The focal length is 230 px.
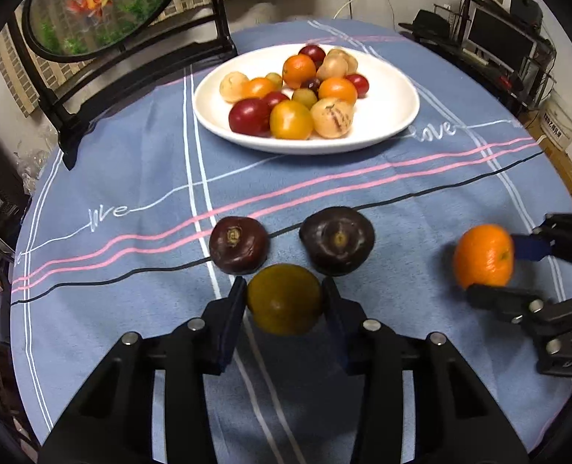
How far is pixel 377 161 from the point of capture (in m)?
0.185

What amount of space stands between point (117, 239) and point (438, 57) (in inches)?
25.66

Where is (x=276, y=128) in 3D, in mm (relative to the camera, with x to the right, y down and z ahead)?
(-7, -83, 169)

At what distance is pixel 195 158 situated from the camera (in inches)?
8.07

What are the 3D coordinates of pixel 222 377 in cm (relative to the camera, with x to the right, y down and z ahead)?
(-4.1, 9.5, 12.2)

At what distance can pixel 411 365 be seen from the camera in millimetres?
65

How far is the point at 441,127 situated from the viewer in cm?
20.0

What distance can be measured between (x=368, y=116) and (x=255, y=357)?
24.4 centimetres

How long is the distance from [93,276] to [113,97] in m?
0.327

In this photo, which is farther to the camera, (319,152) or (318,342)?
(319,152)

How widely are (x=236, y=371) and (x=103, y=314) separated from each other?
125mm

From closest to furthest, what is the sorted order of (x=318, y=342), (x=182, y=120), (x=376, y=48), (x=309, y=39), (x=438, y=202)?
1. (x=318, y=342)
2. (x=438, y=202)
3. (x=182, y=120)
4. (x=376, y=48)
5. (x=309, y=39)

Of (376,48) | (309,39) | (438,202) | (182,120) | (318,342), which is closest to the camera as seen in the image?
(318,342)

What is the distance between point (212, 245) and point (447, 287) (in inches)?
6.81

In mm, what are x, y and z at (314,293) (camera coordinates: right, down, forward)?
(14, 30, 107)

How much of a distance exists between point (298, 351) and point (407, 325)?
0.246 ft

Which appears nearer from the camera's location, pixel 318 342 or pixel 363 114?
pixel 318 342

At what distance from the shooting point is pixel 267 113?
0.175 m

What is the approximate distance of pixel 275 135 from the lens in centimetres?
17.5

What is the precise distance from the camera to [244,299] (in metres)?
0.111

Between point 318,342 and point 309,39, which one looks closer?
point 318,342

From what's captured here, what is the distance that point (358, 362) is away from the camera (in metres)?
0.066

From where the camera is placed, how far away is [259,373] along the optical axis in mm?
124
